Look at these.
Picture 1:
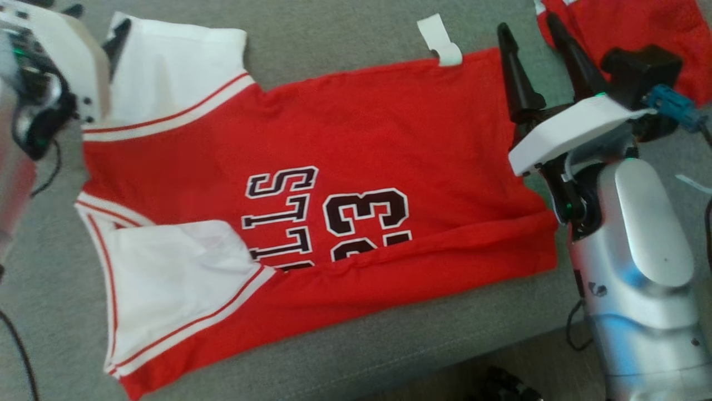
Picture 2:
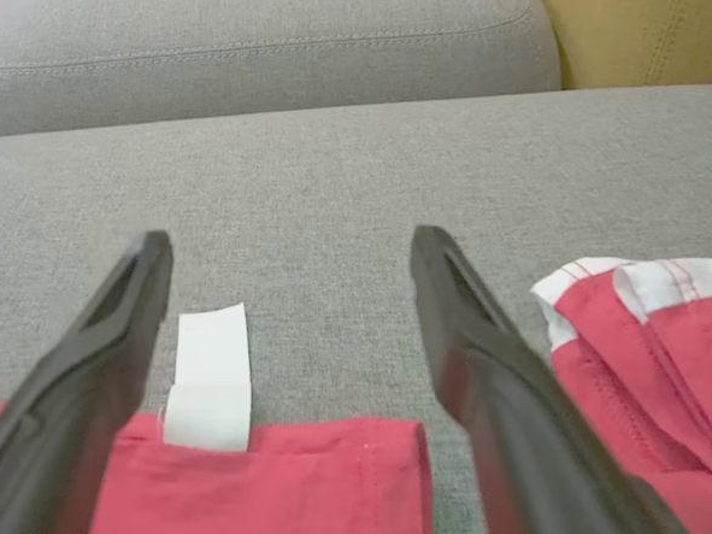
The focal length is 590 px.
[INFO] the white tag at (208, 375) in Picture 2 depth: 20.2cm
